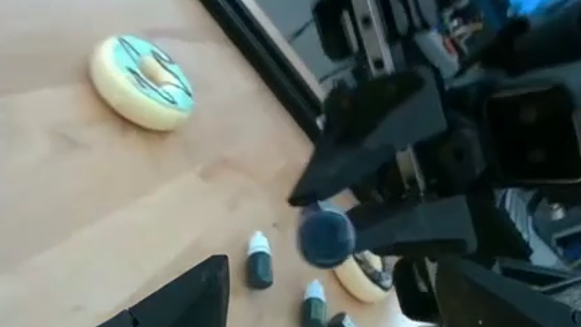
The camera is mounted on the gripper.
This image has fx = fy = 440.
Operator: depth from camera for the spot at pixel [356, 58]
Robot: Around 232 millimeters.
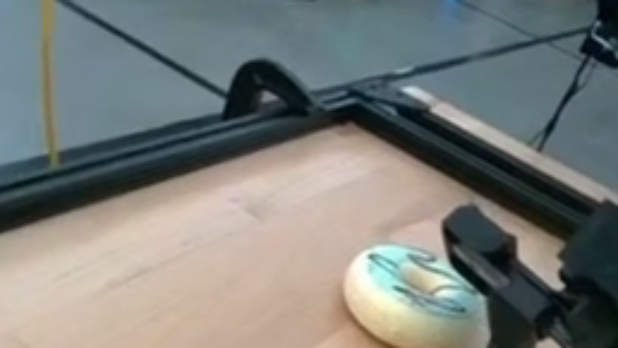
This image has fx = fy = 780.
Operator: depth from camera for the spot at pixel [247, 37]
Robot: Around 3534 millimeters.
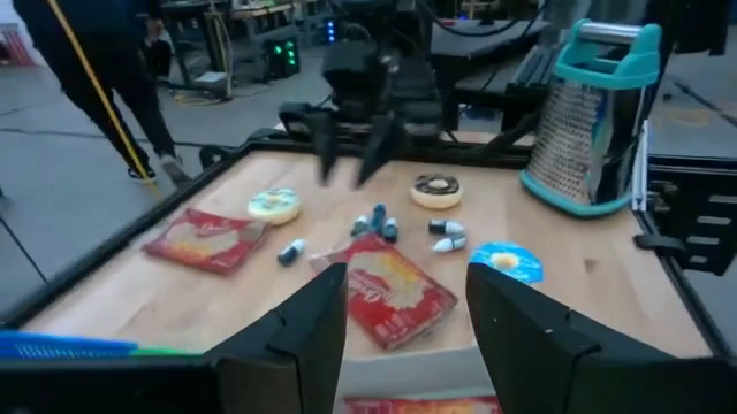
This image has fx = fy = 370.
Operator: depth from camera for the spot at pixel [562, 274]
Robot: Around 457 millimeters.
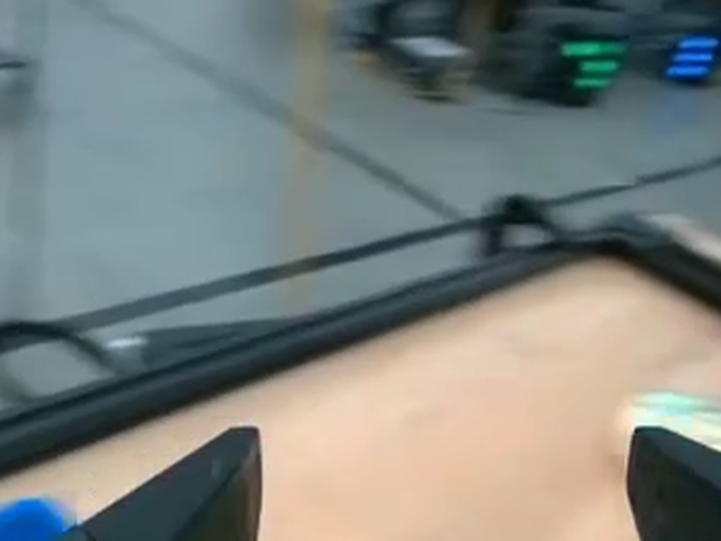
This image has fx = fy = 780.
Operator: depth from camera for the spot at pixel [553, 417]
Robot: Around 442 millimeters.
